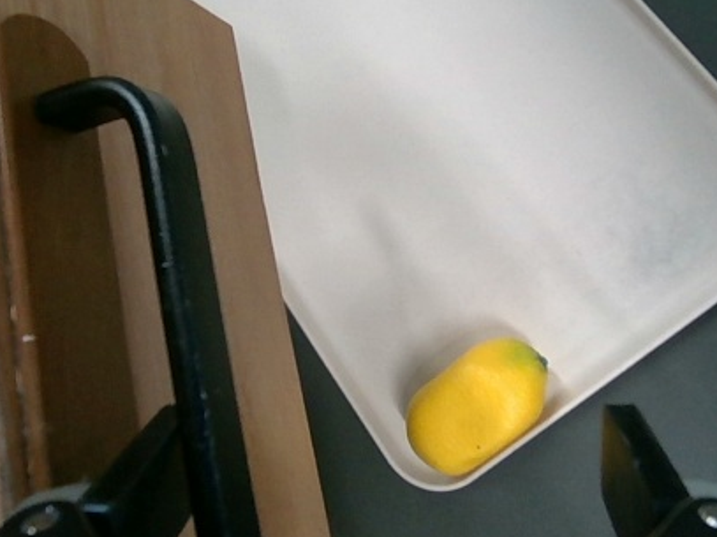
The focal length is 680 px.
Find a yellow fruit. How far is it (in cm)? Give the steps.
Location: (483, 402)
Edges: (417, 454), (541, 355)
Size in pixels = sqrt((541 - 417)**2 + (454 - 355)**2) = 159 px
Physical size ~ 8.1 cm
Distance = focal length * physical size / size in pixels = 680 * 8.1 / 159 = 34.6 cm
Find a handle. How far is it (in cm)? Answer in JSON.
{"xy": [83, 104], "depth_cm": 15.4}
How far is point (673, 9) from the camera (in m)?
0.374
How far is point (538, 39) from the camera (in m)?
0.391
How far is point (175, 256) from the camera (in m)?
0.134
